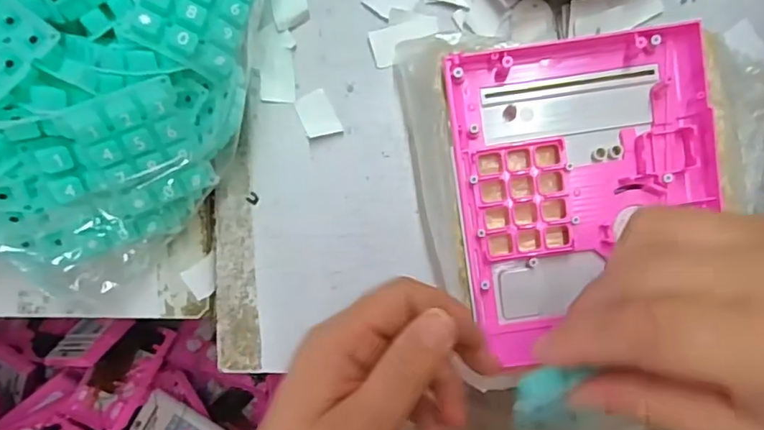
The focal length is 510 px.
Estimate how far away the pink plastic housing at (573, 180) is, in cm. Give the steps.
Edges: (484, 50), (525, 368)
Real size ≈ 17.3 cm
Size in the image = √((525 - 484)² + (368 - 50)²) = 321 px
Distance from the camera = focal length · real size / size in the image = 510 · 17.3 / 321 = 27.5 cm
